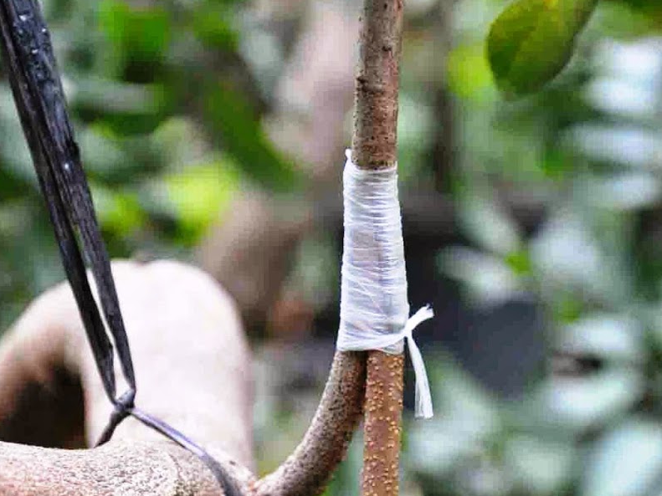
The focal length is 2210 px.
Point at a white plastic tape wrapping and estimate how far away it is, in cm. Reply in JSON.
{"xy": [377, 273], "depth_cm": 54.9}
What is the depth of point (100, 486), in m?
0.539
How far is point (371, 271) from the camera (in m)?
0.549
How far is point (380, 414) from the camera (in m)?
0.550
